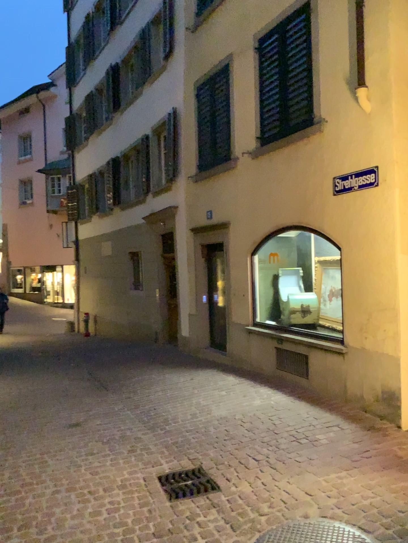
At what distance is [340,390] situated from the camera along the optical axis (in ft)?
16.2

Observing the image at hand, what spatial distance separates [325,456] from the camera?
12.1ft

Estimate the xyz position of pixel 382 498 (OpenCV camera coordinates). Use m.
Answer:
(1.18, 1.54, 2.96)

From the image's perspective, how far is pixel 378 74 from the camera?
4512mm

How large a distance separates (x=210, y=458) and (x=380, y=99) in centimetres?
378

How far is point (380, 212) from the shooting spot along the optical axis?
15.0 ft

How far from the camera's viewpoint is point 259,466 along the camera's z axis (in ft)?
11.7

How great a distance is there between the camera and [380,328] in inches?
181

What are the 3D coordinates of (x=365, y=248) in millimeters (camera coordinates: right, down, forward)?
(1694, -182, 4695)

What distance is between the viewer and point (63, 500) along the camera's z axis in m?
3.16

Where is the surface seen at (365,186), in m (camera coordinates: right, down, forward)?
(1.68, -0.82, 4.65)

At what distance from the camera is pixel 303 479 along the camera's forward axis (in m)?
3.29

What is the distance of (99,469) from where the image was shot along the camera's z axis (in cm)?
368

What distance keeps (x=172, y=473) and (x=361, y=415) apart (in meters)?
2.16
